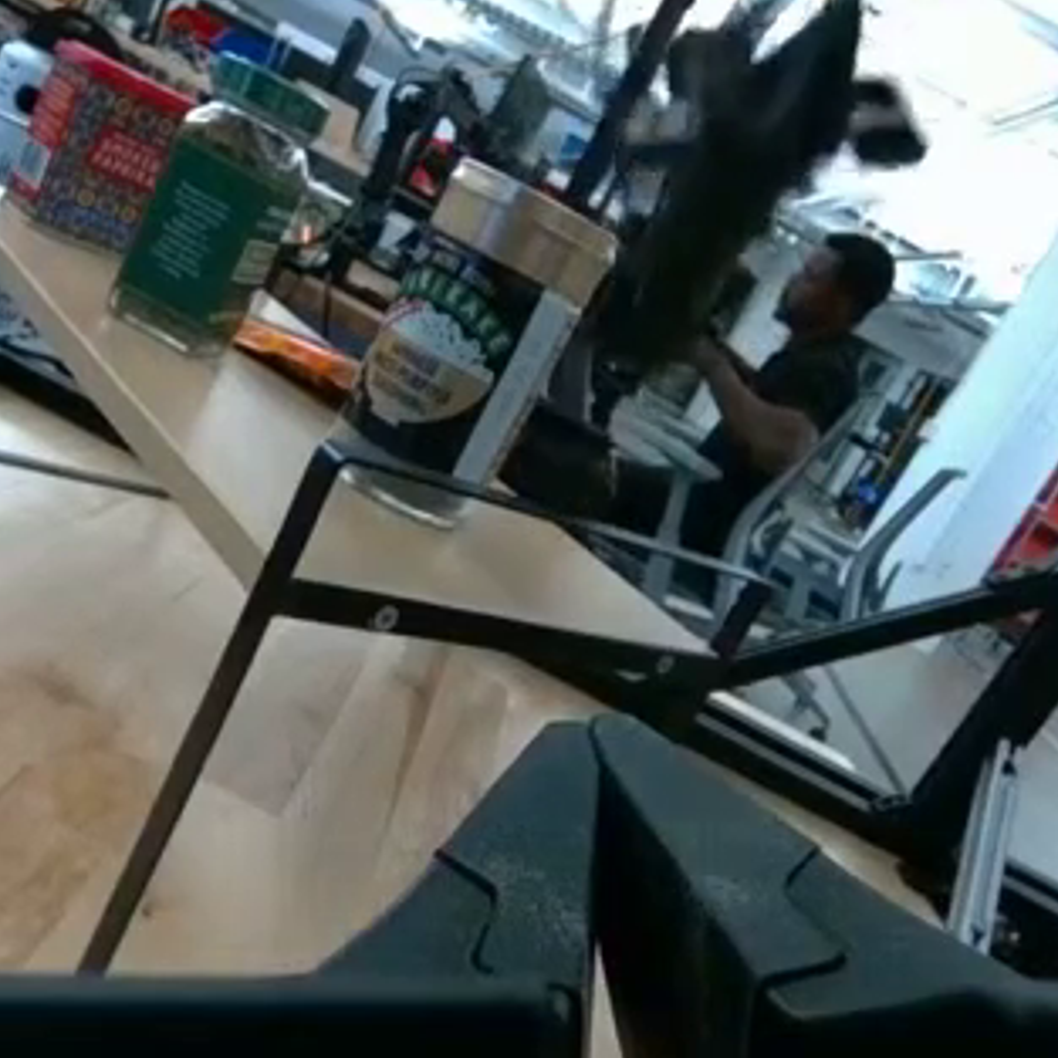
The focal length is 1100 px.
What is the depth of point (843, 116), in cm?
55.4
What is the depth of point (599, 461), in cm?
72.7
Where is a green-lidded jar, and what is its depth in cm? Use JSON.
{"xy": [234, 170], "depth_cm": 40.7}
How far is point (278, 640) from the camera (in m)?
0.595
